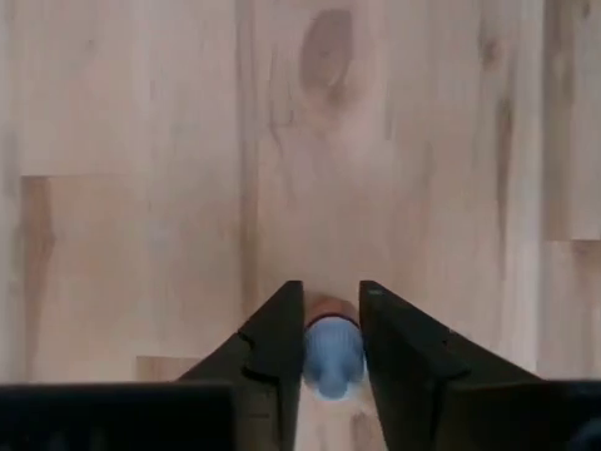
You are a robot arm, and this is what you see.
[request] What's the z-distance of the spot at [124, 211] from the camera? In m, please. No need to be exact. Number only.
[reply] 0.14
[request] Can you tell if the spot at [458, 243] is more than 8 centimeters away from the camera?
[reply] yes
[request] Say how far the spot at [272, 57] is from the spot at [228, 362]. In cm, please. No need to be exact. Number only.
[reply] 10
